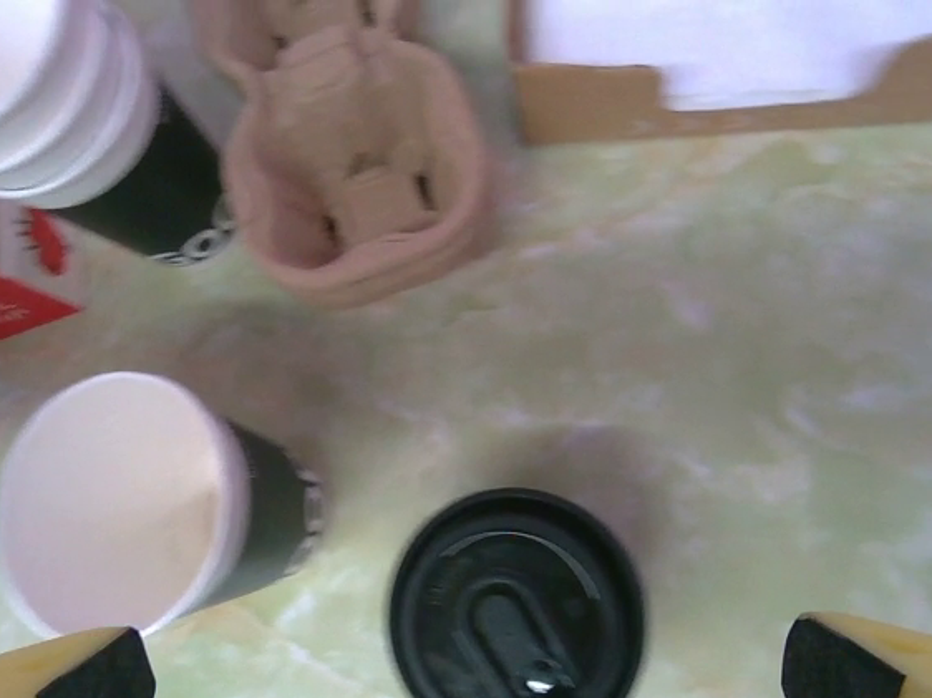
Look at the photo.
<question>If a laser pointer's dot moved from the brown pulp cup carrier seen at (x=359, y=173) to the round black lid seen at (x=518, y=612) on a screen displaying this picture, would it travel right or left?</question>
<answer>right</answer>
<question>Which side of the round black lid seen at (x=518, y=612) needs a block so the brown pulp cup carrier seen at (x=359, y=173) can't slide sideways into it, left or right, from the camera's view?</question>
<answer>left</answer>
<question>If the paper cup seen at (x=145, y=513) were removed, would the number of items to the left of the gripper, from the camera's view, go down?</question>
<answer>yes</answer>
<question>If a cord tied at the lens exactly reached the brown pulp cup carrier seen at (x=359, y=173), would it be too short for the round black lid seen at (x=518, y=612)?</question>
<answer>no</answer>
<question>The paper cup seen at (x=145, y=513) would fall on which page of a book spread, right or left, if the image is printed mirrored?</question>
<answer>right</answer>
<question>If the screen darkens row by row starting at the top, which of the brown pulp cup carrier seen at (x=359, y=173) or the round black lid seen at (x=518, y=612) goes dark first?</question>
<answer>the brown pulp cup carrier</answer>
